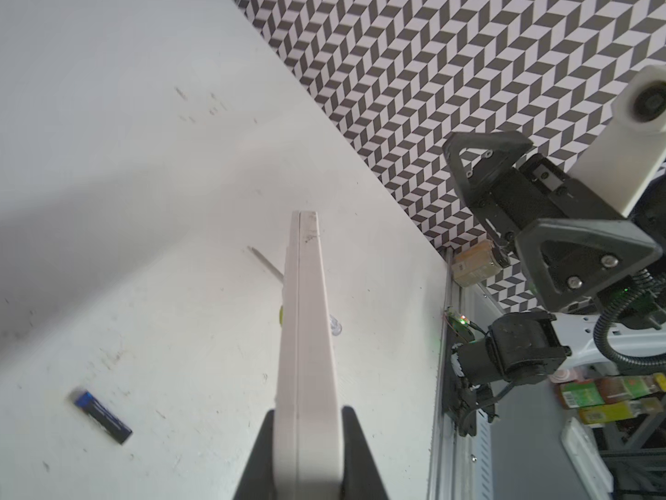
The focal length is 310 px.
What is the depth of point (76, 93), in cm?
31.2
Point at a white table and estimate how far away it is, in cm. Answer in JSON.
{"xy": [15, 163], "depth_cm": 24.9}
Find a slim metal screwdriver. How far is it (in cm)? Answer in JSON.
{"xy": [265, 262], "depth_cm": 36.8}
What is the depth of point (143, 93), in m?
0.37
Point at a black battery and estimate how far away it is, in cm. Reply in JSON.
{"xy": [102, 416], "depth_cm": 20.8}
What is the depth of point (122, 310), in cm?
25.0
